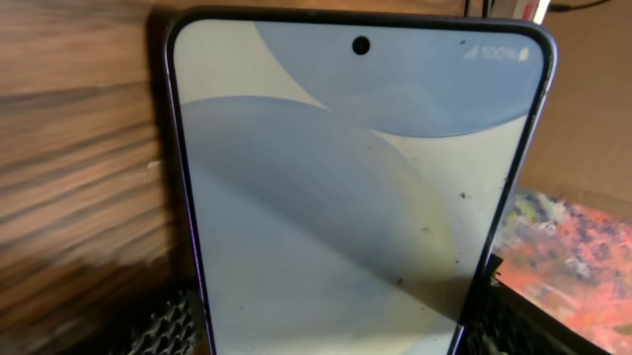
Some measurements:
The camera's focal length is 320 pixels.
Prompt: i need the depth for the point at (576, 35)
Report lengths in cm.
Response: That's 66.9 cm.

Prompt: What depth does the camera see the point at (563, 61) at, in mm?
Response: Looks like 695 mm.

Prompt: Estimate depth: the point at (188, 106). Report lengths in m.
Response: It's 0.065 m away.

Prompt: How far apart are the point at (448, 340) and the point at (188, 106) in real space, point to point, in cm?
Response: About 9.5 cm, straight-line.

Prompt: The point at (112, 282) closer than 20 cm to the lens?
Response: Yes

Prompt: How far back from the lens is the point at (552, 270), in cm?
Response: Roughly 83.8 cm.

